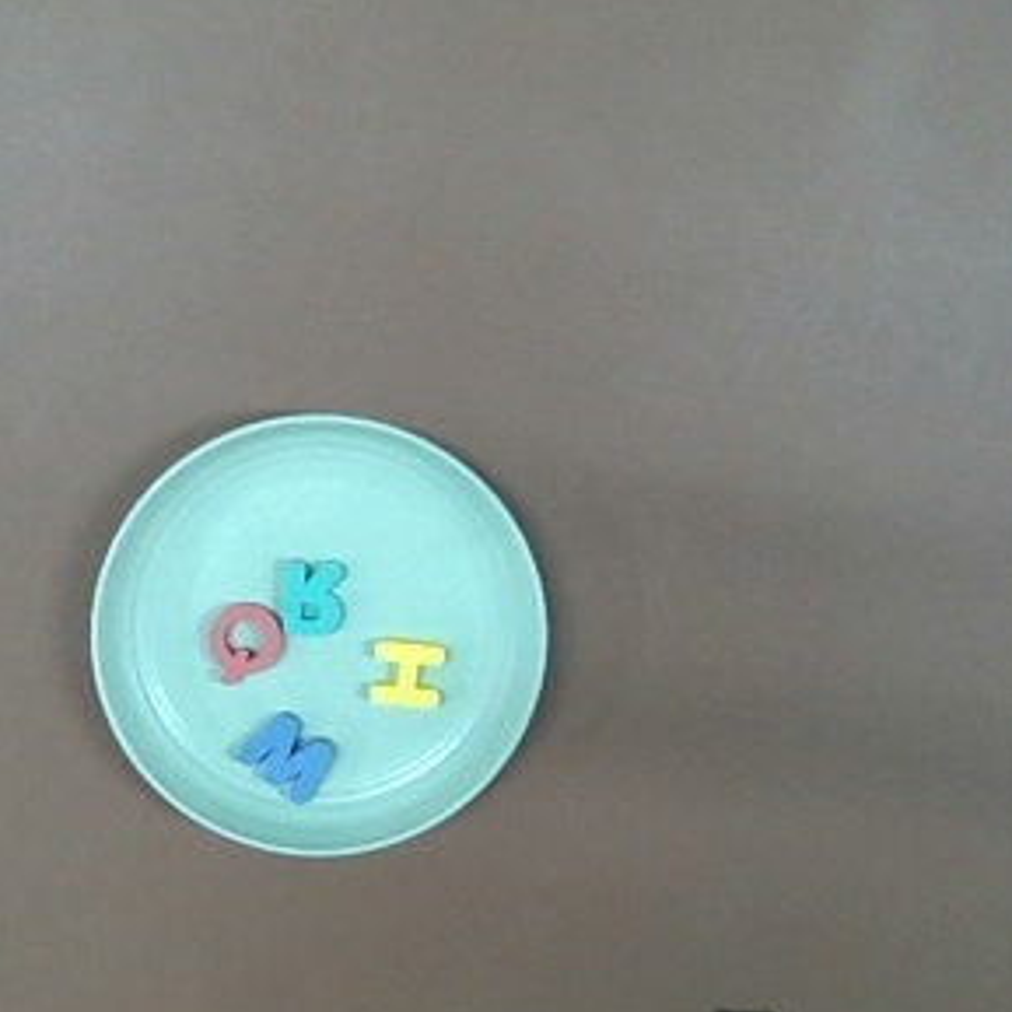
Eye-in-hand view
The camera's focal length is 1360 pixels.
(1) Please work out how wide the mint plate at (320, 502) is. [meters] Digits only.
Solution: 0.201
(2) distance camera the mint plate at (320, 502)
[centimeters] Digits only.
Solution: 60.8
